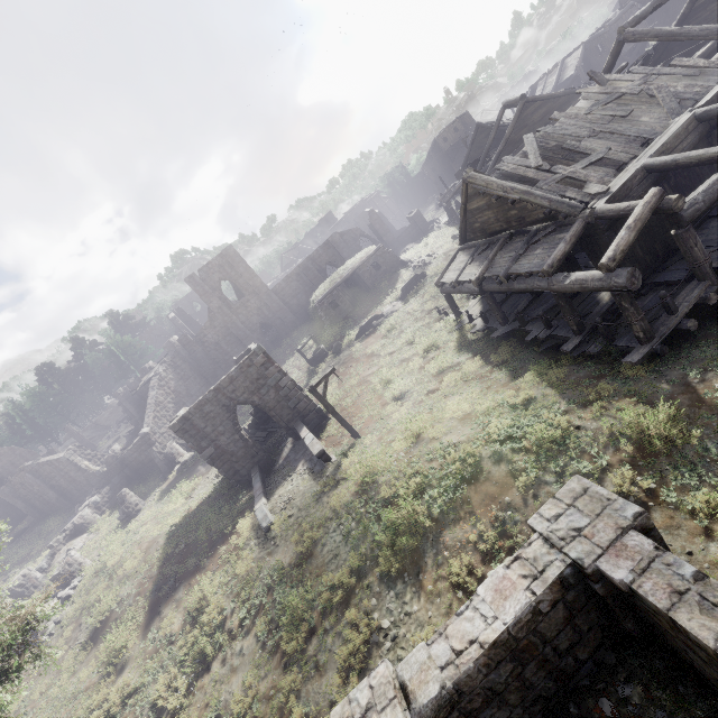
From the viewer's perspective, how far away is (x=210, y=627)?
1178cm

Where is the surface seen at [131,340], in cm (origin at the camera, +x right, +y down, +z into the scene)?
(-2798, -228, 4422)

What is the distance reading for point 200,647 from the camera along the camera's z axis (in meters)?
11.4

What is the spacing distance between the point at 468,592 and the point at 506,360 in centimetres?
946

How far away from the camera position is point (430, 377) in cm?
1781

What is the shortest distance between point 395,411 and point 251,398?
25.2ft

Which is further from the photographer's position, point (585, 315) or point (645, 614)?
point (585, 315)

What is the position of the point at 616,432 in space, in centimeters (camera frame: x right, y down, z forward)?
(626, 179, 873)

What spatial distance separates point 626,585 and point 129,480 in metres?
35.7

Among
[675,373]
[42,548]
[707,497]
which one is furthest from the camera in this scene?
[42,548]

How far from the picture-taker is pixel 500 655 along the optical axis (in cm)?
547

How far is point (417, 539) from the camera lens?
388 inches

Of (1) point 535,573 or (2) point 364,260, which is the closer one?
(1) point 535,573

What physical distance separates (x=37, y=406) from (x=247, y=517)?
233 ft

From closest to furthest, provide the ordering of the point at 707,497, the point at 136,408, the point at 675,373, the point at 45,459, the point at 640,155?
the point at 707,497 < the point at 675,373 < the point at 640,155 < the point at 45,459 < the point at 136,408

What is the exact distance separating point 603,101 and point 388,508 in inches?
686

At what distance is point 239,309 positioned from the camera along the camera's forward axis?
38.0 metres

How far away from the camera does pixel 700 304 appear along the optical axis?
10.2m

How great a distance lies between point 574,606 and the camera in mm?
5707

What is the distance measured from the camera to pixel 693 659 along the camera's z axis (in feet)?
15.9

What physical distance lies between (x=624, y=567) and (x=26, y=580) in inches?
1276

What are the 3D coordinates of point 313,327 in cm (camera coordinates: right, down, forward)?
(-460, -324, 3634)

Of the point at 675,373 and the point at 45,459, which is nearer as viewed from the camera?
the point at 675,373
